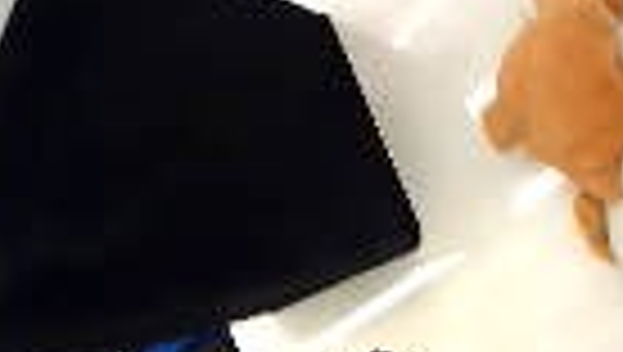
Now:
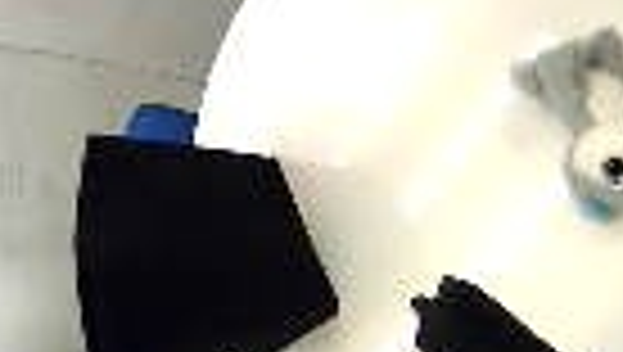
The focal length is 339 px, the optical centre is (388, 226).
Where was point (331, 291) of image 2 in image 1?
[411, 215]
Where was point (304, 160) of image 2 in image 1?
[377, 14]
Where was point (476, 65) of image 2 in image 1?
out of view
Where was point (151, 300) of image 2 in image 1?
[81, 197]
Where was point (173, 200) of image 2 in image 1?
[161, 29]
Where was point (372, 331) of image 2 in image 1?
[480, 284]
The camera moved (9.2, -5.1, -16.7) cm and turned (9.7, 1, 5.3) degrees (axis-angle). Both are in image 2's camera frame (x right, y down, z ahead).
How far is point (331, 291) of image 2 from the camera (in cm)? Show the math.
Match in image 1: (411, 215)
Lens distortion: small
With the camera's turn undone = (411, 215) rotated by (-9.7, -1, -5.3) degrees = (407, 271)
Shift in x = 407 − 331 = 76 px
Pixels from centre = 407 − 388 = 19 px
Depth = (focal length × move right − pixels from centre × move ahead) / shift = (339 × 9.2 − 19 × (-16.7)) / 76 = (3118.8 − (-317.3)) / 76 = 3436.1 / 76 = 45.2 cm
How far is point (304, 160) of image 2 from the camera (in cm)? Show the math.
Match in image 1: (377, 14)
Lens distortion: too large to triangulate
Depth by eye ≈ 48.9 cm
